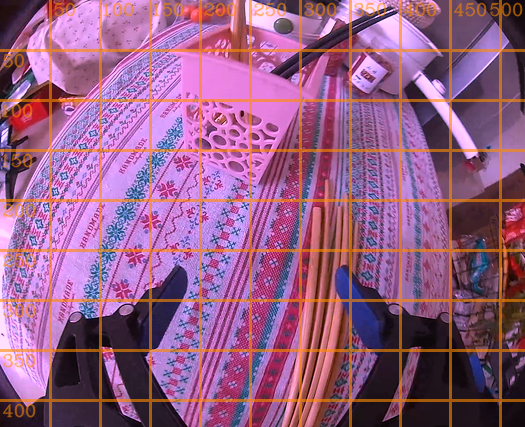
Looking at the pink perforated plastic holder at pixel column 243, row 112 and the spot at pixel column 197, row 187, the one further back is the spot at pixel column 197, row 187.
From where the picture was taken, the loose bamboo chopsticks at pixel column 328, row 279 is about 0.15m away.
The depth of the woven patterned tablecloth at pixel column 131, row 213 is 0.13m.
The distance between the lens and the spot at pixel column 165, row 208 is 0.14m.
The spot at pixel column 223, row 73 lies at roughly 0.08m from the camera.
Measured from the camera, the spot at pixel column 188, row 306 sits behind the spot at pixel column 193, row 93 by 0.03m.
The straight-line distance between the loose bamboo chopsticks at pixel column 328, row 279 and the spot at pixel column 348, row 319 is 0.04m.
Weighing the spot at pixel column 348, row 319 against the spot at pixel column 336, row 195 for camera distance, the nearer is the spot at pixel column 348, row 319.
